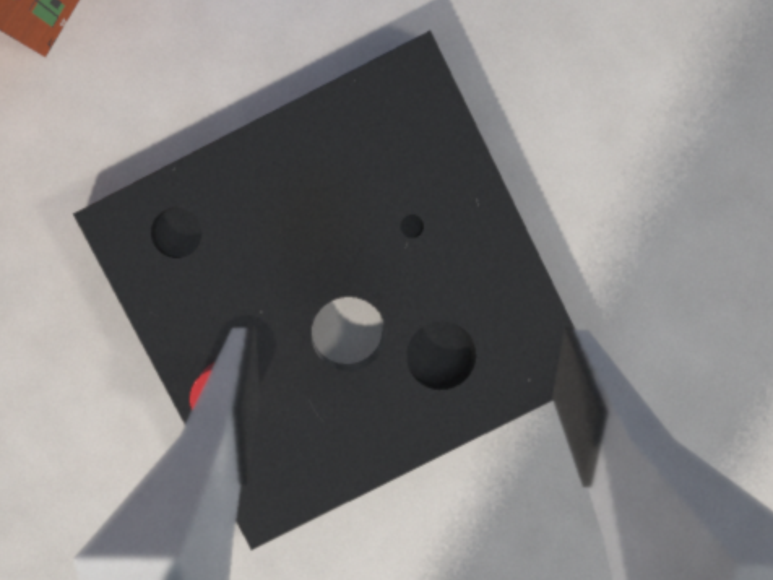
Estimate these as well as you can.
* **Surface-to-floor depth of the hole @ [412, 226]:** 0.01m
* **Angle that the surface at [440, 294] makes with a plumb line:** 90°
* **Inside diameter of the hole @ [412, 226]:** 0.01m
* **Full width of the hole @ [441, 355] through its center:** 0.03m
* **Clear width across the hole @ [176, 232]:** 0.02m
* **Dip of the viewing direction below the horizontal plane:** 83°
